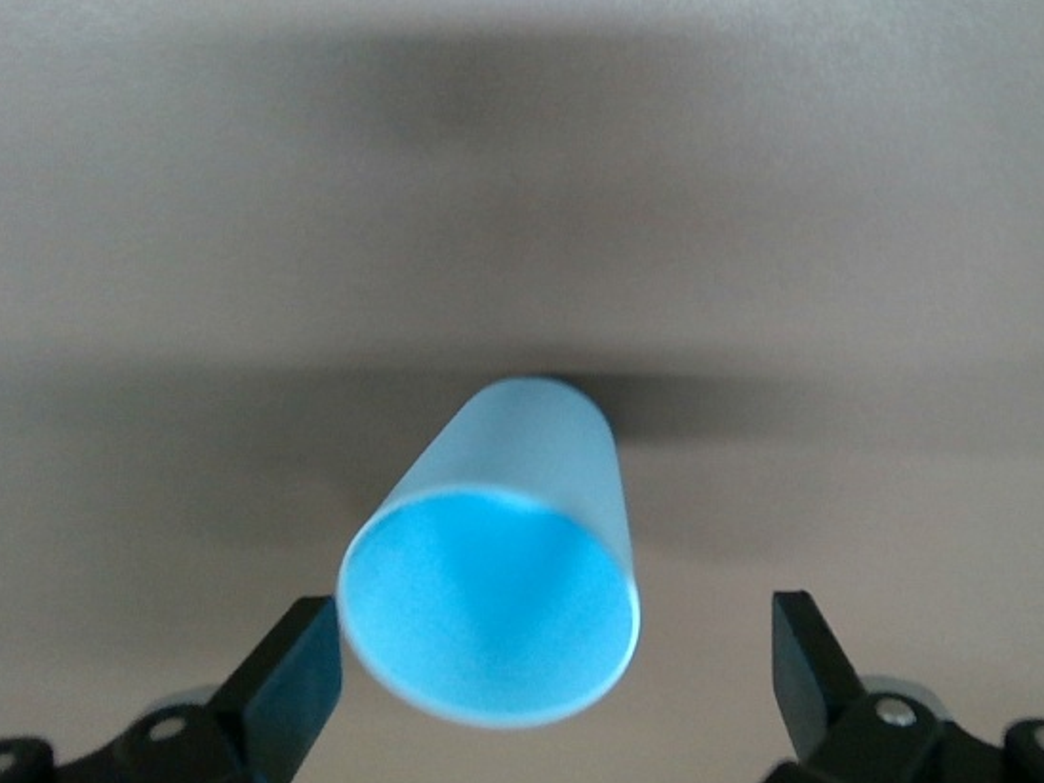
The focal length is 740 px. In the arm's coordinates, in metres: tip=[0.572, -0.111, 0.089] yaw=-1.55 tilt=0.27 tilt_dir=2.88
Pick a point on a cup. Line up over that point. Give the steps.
Cup: at (528, 467)
Spot straight below the gripper: (585, 446)
Gap right in the picture ≈ -0.011 m
Gap up in the picture ≈ 0.016 m, ignoring height (the point only appears below the landing spot because of the viewpoint)
Picture right, in the arm's axes = (cos(yaw), sin(yaw)) = (cos(-1.55), sin(-1.55)) = (0.021, -1.000)
Picture up, in the arm's axes = (-sin(yaw), cos(yaw)) = (1.000, 0.021)
Move = gap right · picture right + gap up · picture up = -0.011 · (0.021, -1.000) + 0.016 · (1.000, 0.021) = (0.016, 0.011) m
Target = tip + move = (0.572, -0.111) + (0.016, 0.011) = (0.588, -0.100) m
Distance to move = √(0.016² + 0.011²) = 0.019 m
Lined up already (within 0.02 m)? 0.019 < 0.02, so yes
